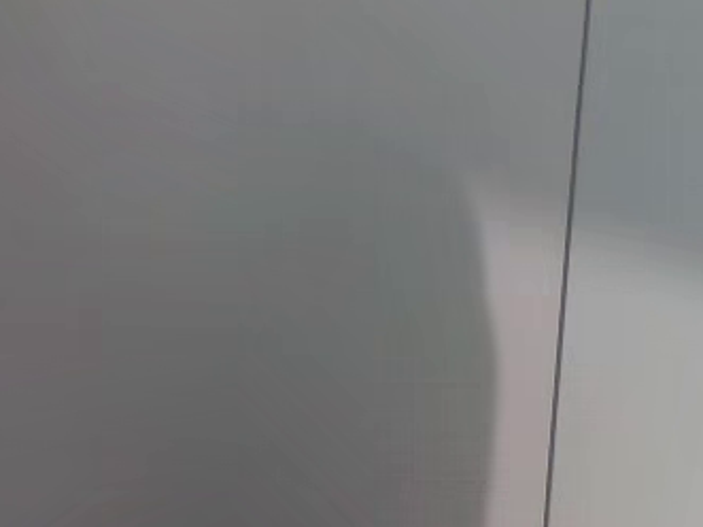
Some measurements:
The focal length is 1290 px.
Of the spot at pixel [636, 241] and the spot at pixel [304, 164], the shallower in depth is the spot at pixel [304, 164].
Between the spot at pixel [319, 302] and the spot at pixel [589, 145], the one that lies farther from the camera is the spot at pixel [589, 145].
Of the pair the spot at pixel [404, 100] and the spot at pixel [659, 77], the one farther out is the spot at pixel [659, 77].
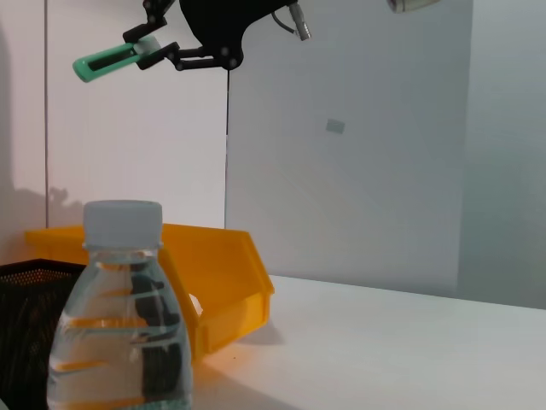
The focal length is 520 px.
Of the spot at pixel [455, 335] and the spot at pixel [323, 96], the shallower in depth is the spot at pixel [455, 335].
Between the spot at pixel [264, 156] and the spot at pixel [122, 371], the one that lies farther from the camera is the spot at pixel [264, 156].
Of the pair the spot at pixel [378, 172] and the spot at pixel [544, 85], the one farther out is the spot at pixel [544, 85].
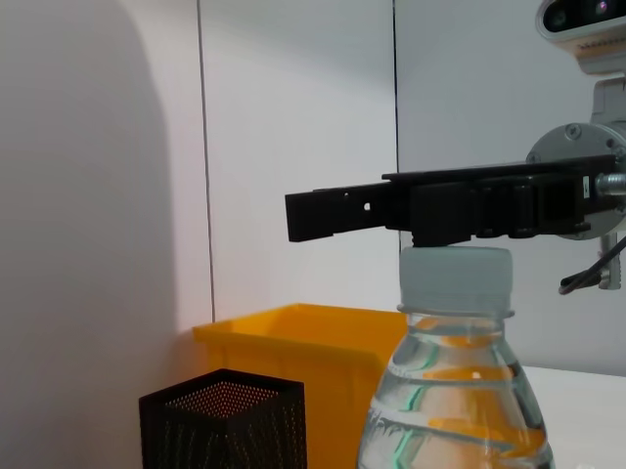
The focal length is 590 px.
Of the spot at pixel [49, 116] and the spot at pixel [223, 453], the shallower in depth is the spot at pixel [223, 453].
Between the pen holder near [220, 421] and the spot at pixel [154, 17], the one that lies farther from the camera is the spot at pixel [154, 17].
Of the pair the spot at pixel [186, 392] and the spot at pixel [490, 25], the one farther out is the spot at pixel [490, 25].
